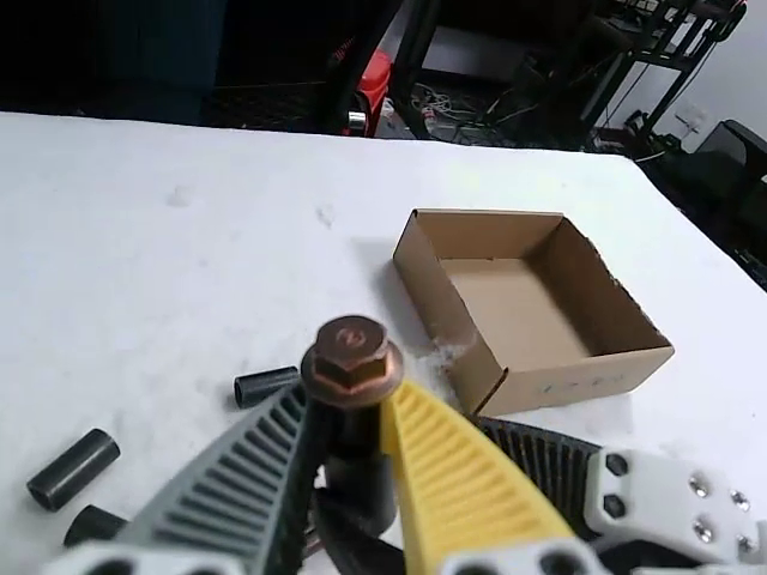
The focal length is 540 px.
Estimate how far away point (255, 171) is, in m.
0.44
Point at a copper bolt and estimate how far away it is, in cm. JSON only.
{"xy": [352, 365], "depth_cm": 10.8}
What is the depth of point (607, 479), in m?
0.14
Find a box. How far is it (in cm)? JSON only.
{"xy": [509, 288], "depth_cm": 43.8}
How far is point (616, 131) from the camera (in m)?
2.58
